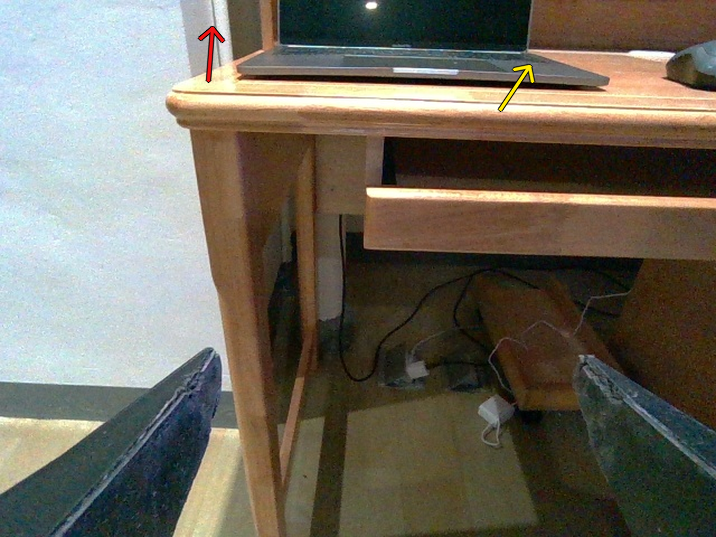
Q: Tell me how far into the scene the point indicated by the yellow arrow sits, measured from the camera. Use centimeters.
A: 38.8 centimetres.
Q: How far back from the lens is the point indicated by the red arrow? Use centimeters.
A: 58.4 centimetres.
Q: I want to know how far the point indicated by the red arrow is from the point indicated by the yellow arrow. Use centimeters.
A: 42.0 centimetres.
